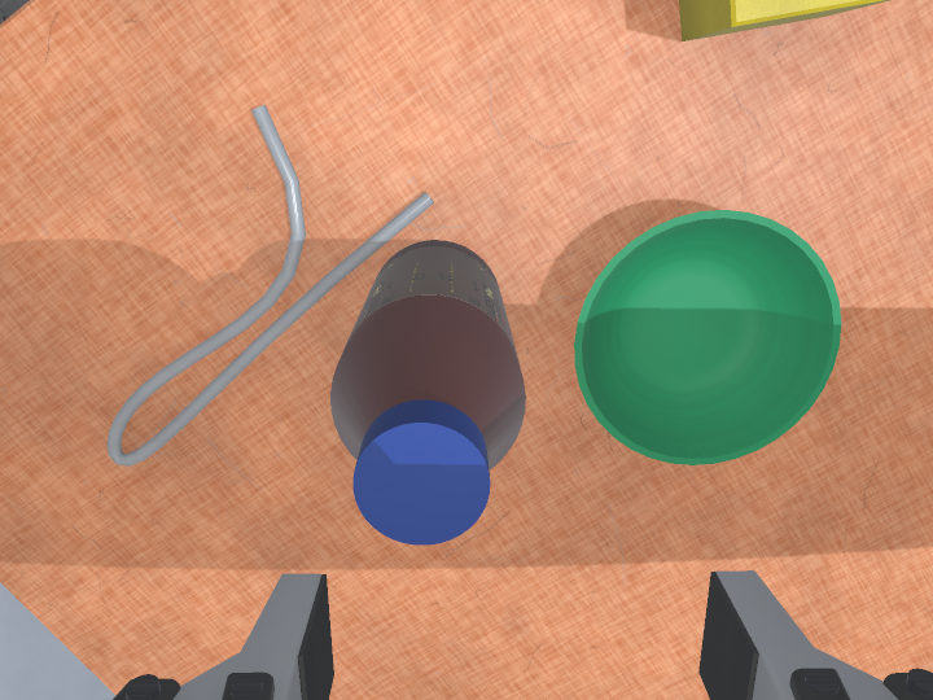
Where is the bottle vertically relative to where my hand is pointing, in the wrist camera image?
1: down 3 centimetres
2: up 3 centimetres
2
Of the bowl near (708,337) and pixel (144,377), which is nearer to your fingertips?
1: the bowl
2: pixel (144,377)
1
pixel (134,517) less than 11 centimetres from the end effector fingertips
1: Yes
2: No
2
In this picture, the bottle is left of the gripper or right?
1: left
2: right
1
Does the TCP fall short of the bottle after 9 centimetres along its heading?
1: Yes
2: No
2
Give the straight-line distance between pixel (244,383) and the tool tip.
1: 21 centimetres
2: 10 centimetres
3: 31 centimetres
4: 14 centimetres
1
